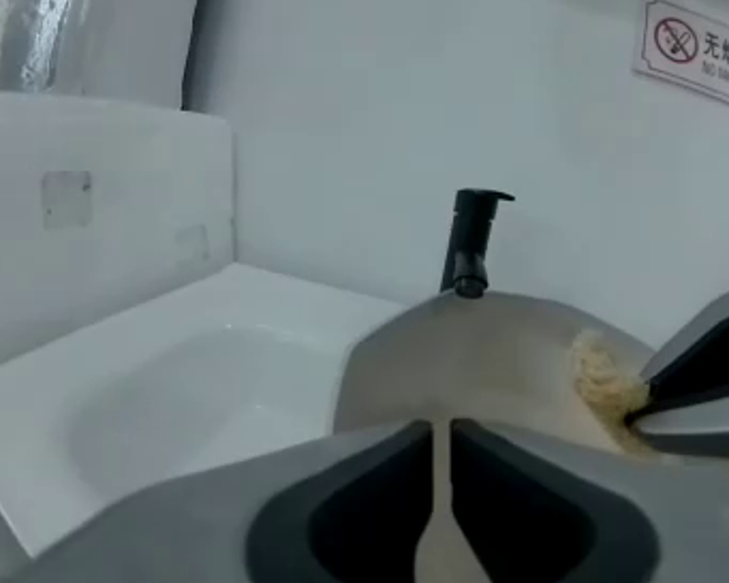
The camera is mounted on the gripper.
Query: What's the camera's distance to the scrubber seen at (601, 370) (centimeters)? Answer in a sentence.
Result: The camera sees the scrubber seen at (601, 370) at a depth of 13.9 cm.
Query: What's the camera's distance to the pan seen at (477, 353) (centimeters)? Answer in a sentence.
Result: The camera sees the pan seen at (477, 353) at a depth of 27.9 cm.
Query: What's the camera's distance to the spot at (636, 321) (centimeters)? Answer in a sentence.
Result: The camera sees the spot at (636, 321) at a depth of 33.9 cm.
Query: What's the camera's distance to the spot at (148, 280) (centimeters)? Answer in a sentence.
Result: The camera sees the spot at (148, 280) at a depth of 41.1 cm.
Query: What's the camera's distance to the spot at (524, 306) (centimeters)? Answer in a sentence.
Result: The camera sees the spot at (524, 306) at a depth of 28.5 cm.
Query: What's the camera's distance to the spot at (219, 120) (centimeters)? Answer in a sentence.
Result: The camera sees the spot at (219, 120) at a depth of 45.5 cm.
